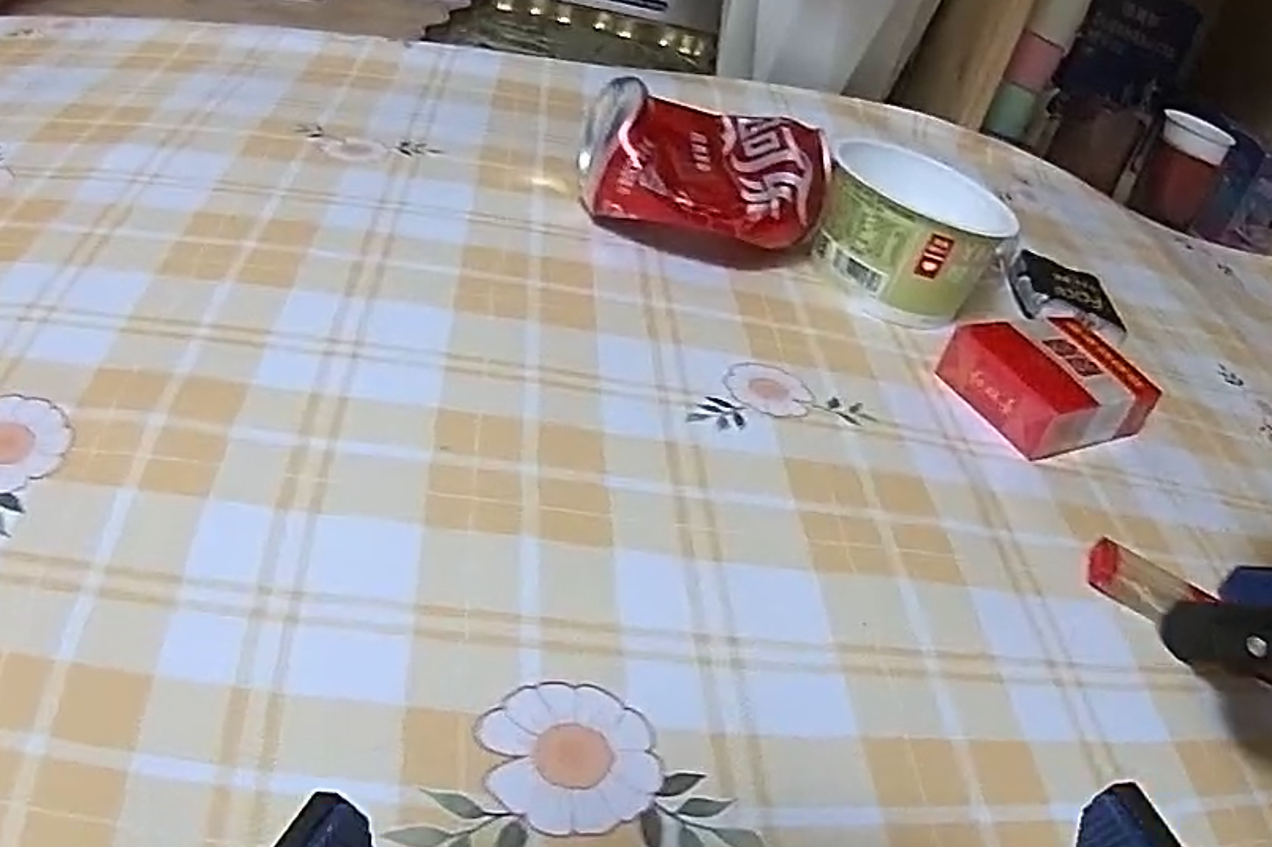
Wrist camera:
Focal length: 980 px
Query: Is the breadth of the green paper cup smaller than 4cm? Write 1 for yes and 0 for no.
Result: 0
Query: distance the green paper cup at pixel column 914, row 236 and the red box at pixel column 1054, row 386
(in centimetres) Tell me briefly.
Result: Somewhere around 8.1cm.
